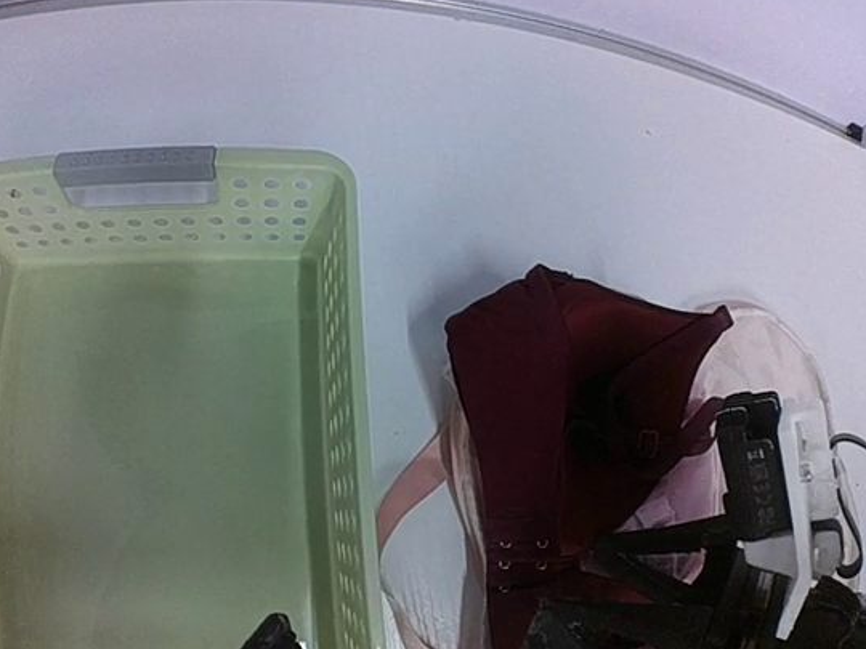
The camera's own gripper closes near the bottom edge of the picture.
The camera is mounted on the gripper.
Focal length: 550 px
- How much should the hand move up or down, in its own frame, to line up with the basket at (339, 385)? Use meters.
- Down: 0.022 m
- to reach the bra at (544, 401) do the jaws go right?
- Yes
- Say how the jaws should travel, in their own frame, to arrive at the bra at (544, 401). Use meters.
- Right: 0.064 m; down: 0.045 m; forward: 0.171 m
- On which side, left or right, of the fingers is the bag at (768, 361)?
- Right
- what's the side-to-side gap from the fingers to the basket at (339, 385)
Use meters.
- Left: 0.033 m
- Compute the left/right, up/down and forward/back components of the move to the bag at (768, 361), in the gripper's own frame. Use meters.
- Right: 0.281 m; down: 0.075 m; forward: 0.278 m
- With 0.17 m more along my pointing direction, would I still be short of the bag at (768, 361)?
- Yes
